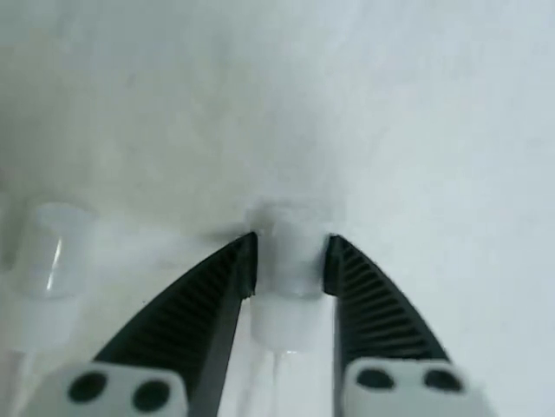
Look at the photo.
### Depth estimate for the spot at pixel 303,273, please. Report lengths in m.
0.131 meters

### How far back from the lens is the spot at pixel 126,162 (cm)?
11.9 centimeters

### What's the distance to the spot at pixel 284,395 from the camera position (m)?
0.149 meters

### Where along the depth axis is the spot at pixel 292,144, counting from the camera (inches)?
4.7 inches

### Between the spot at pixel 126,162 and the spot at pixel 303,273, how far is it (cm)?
6.6 centimeters

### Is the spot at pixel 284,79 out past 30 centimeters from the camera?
nope

